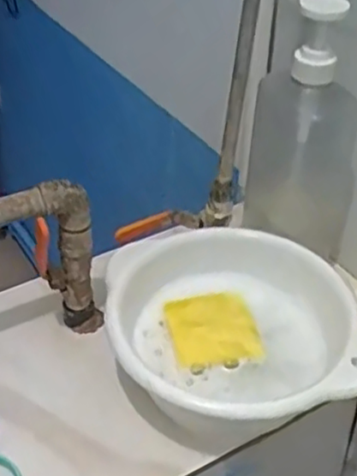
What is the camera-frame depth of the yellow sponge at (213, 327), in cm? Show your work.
Opposite edges: (172, 345), (254, 320)
Actual size across the view ≈ 7.7 cm
Size in the image = √((254 - 172)² + (345 - 320)²) = 86 px
Focal length ≈ 670 px
Distance from the camera = focal length · actual size / size in the image = 670 · 7.7 / 86 = 60.0 cm
